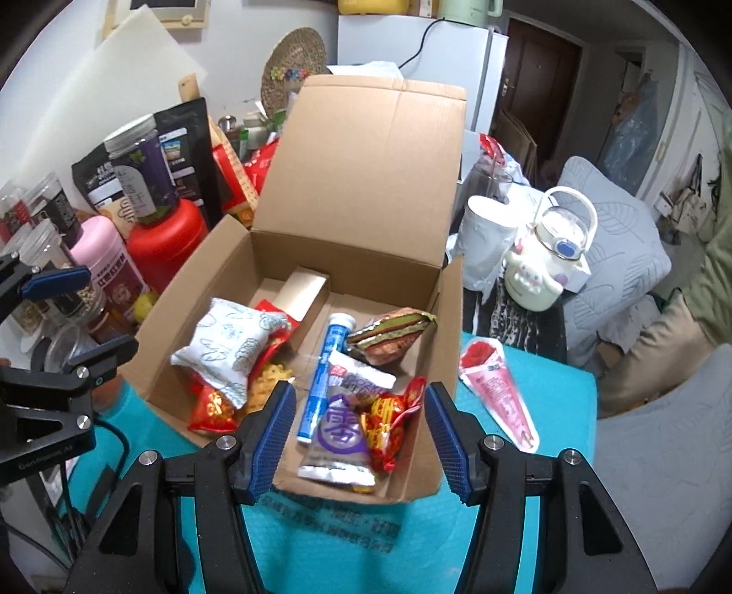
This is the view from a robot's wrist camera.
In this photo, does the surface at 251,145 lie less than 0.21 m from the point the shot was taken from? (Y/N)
N

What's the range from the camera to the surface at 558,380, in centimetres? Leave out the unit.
29.3

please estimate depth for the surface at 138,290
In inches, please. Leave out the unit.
12.8

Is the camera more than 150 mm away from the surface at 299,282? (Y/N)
Y

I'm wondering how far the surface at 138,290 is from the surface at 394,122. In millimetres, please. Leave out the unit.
422

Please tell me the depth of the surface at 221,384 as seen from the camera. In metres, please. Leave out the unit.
0.219

